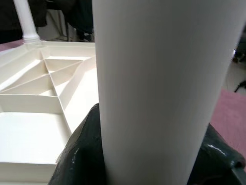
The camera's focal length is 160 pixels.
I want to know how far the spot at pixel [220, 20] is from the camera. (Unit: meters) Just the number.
0.05
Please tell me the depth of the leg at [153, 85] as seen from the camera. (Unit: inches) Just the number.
2
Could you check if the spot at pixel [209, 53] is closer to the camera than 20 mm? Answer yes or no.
no
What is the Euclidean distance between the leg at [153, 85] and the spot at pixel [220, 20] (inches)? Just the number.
1
